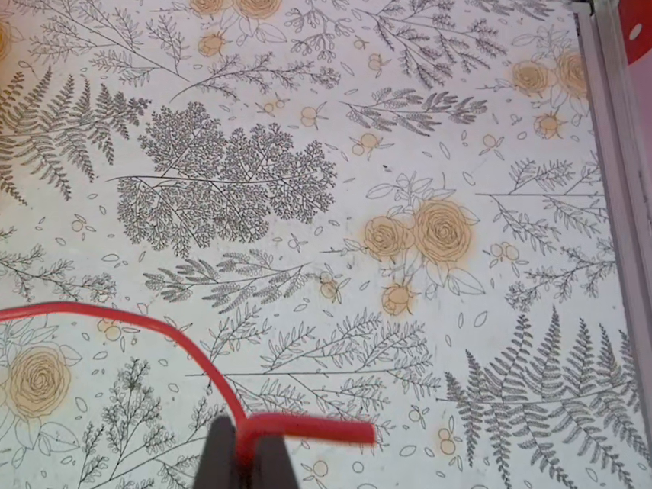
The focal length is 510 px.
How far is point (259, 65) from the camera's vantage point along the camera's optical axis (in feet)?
1.238

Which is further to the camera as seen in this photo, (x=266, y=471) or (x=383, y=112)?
(x=383, y=112)

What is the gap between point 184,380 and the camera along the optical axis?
328 mm

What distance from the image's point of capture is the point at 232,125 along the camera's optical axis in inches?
14.34

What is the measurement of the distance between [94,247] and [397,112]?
236mm

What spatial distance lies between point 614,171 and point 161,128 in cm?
34.0

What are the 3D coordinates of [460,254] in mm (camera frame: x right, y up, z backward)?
(89, -3, -375)

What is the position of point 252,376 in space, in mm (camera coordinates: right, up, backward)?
(-49, -75, -336)

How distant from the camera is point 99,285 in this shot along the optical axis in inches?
12.92

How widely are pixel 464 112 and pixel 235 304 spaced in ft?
0.709

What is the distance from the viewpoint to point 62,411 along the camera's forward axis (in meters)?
0.312

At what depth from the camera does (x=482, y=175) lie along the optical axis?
38.9 centimetres

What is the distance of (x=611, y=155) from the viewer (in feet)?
1.387

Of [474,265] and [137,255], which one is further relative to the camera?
[474,265]

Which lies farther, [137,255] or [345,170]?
[345,170]

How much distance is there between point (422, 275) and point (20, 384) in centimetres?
26.6

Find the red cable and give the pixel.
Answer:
(69,310)

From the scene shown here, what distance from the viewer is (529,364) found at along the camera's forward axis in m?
0.368
